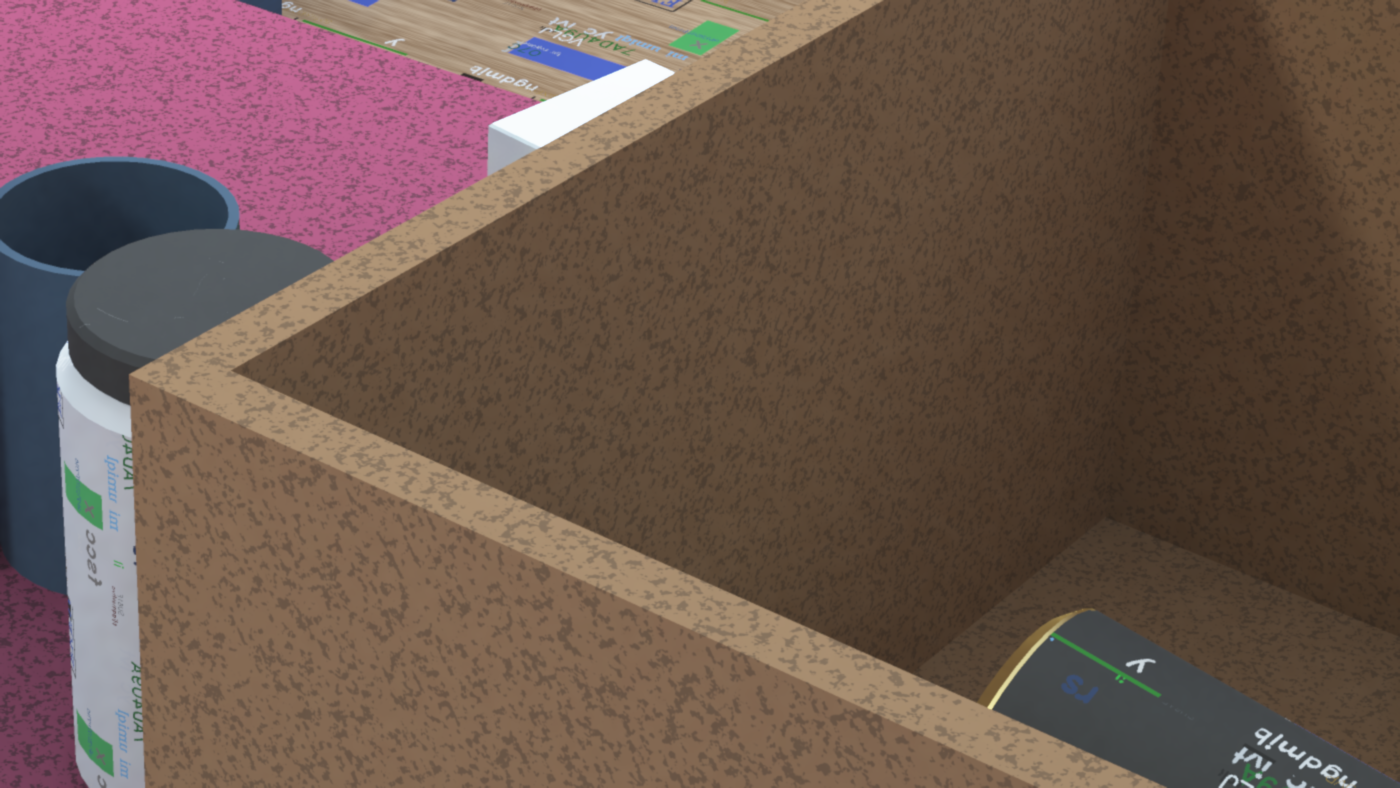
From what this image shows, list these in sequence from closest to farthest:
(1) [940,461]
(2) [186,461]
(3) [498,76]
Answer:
(2) [186,461] < (1) [940,461] < (3) [498,76]

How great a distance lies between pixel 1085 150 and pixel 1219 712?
212mm

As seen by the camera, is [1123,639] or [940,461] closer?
[1123,639]

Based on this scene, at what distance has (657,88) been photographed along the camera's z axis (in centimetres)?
82.2

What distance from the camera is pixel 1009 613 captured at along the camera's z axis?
3.401 ft

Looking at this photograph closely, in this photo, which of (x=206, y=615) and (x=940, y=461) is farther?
(x=940, y=461)

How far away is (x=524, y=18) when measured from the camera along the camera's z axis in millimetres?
2899

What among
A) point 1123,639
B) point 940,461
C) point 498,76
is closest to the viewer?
point 1123,639

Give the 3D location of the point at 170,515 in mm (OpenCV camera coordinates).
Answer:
(-103, 24, 714)

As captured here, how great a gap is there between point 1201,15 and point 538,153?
10.55 inches

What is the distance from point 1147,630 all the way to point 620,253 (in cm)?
28.2

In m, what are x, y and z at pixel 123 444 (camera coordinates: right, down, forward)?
(-0.138, 0.012, 0.878)

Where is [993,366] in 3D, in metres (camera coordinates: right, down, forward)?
(0.079, -0.007, 0.985)

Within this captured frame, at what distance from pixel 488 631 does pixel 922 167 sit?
0.910 feet

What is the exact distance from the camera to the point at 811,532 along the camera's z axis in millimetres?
931

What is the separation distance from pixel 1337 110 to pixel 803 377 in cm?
18.0

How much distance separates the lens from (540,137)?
1.150 meters

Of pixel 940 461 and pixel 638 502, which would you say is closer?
pixel 638 502

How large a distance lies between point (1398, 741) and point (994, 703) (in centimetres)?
20.6

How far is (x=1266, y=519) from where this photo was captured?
1047 mm

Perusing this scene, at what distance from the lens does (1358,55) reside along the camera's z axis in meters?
0.968

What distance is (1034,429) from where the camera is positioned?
1.020 meters

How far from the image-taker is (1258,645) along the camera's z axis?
102.9 cm
